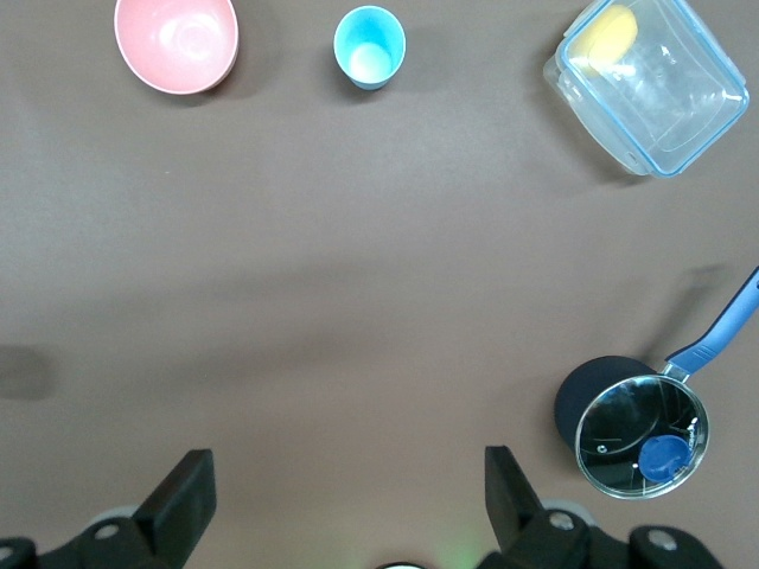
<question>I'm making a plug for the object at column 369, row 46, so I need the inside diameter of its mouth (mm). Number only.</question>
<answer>71</answer>
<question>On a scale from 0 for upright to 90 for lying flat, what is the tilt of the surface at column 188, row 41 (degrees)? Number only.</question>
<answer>88</answer>
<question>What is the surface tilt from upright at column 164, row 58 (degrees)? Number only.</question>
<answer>68</answer>
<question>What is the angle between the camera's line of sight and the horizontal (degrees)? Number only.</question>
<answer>79</answer>
